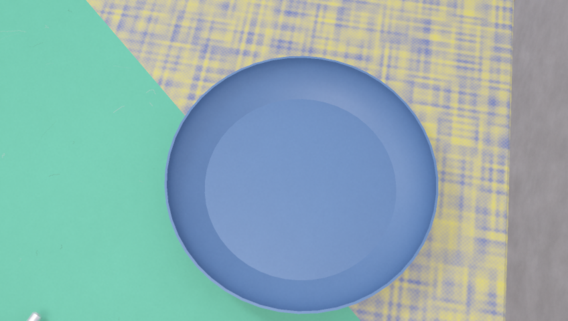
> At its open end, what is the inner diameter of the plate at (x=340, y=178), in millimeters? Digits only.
142
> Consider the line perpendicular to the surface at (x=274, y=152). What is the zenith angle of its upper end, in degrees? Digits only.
0
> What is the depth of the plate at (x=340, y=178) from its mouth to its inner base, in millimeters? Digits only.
17
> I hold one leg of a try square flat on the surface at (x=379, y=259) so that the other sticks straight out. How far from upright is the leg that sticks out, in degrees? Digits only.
31
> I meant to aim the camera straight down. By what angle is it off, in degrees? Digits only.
22
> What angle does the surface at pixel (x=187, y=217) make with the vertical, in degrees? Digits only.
52
